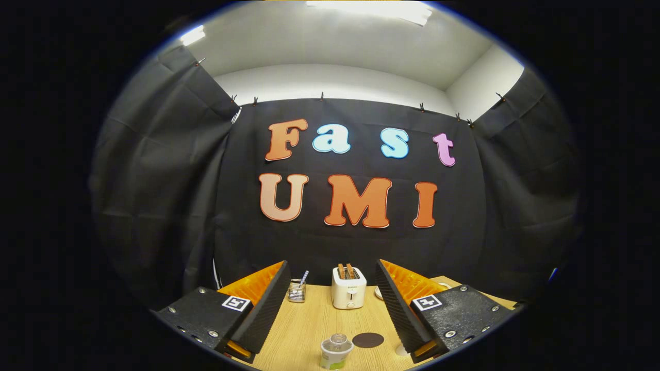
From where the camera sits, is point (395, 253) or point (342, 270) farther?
point (395, 253)

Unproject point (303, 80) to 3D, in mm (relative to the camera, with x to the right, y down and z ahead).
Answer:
(-363, -1532, 1575)

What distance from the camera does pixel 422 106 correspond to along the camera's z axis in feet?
3.492

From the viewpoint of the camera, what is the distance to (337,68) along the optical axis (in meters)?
1.680

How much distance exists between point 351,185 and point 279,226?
451 mm

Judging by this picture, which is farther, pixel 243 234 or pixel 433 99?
pixel 433 99

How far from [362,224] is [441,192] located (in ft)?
1.784

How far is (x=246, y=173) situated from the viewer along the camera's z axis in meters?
0.898

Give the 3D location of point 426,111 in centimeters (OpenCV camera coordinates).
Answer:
(73.3, -73.4, 104.9)

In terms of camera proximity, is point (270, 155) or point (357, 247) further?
point (270, 155)

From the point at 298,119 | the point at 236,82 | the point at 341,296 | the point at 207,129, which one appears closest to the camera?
the point at 341,296

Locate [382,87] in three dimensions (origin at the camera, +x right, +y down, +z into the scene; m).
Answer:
(0.592, -1.459, 1.622)

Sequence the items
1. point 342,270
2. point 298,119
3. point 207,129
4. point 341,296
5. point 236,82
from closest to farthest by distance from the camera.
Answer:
point 341,296 → point 342,270 → point 207,129 → point 298,119 → point 236,82

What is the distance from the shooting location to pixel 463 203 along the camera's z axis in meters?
0.859

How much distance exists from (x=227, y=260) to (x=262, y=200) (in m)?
0.472

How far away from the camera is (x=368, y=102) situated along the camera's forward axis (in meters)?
1.060

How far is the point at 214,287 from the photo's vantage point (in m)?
0.647

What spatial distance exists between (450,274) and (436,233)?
369 millimetres

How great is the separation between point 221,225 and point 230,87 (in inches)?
83.21

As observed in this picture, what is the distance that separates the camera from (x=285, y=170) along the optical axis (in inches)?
35.63

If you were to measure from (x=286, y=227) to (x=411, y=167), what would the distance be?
79.3 centimetres

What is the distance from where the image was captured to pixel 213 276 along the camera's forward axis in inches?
26.57

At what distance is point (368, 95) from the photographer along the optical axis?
156.0 centimetres
